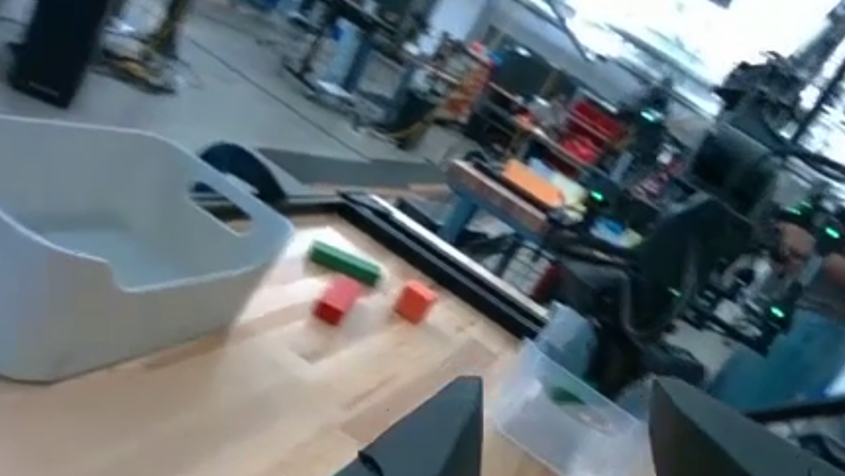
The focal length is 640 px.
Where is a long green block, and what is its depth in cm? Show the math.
Location: (325, 254)
Endpoints: (309, 248), (380, 277)
Size in pixels = √((380 - 309)² + (277 - 248)²) = 77 px
Actual size ≈ 7.6 cm
Depth = focal length · actual size / size in pixels = 640 · 7.6 / 77 = 63.2 cm
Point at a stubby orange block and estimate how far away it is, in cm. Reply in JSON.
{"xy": [417, 299], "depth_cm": 64.4}
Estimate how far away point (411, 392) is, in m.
0.517
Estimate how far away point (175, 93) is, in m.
3.935
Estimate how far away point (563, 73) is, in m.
4.714
